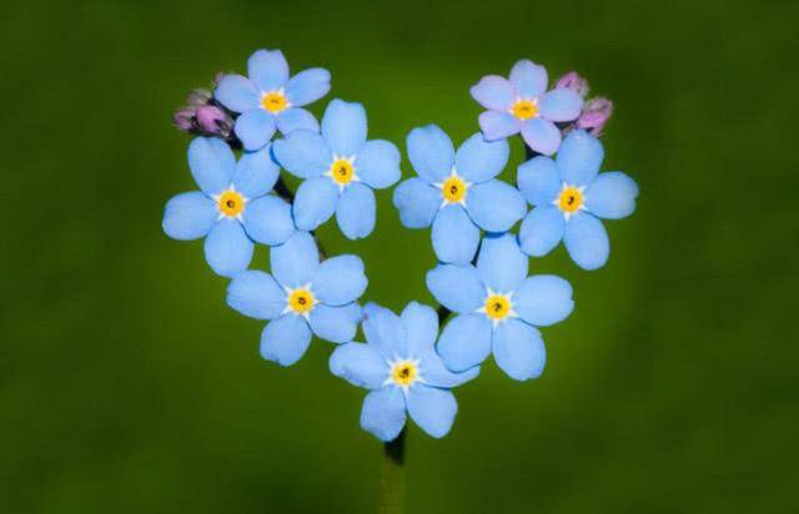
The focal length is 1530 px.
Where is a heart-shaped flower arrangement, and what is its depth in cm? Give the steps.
Position in the image: (421, 203)
Edge pixels: (170, 200), (608, 252)
Span in the image = sqrt((608 - 170)**2 + (252 - 200)**2) = 441 px
Physical span ~ 2.4 cm
Distance from the camera = focal length * physical span / span in the image = 1530 * 2.4 / 441 = 8.3 cm
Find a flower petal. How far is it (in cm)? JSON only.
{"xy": [256, 295], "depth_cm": 8.4}
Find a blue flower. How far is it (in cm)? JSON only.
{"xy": [401, 372], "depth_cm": 8.3}
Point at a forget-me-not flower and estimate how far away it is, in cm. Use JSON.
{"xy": [498, 310], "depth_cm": 8.4}
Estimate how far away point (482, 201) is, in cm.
8.4
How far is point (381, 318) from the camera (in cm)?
8.3
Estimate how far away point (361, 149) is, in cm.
8.5
